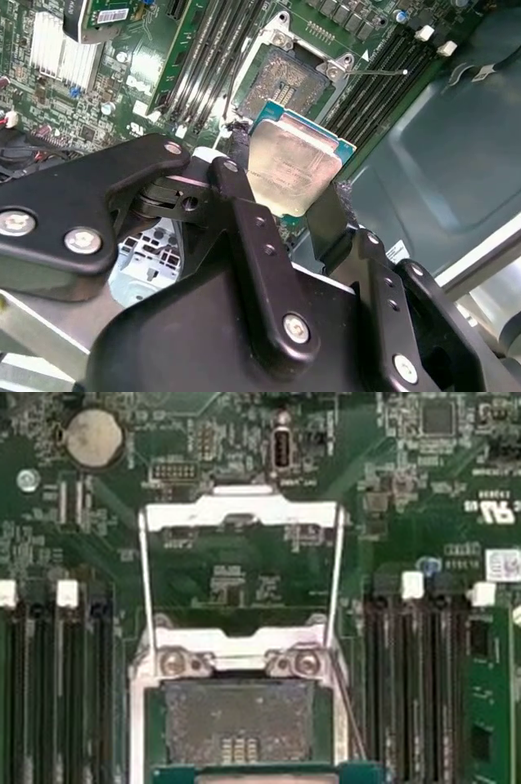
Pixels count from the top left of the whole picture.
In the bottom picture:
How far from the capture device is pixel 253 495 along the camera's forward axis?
0.231 metres

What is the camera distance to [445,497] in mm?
289

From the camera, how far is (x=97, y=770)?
0.275m

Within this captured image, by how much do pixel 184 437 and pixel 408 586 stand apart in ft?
0.307

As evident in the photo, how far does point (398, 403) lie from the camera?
0.945 ft

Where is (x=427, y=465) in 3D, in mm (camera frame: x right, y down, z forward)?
(60, -44, 288)

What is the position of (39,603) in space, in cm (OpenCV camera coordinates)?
(-7.4, 0.5, 26.5)

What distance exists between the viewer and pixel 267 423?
0.285 metres

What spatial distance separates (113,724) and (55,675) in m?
0.026

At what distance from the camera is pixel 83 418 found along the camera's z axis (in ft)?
0.898

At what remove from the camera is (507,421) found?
291mm

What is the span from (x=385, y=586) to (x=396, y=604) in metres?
0.013

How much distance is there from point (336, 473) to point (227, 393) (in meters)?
0.048

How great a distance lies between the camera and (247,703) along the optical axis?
27.8 cm
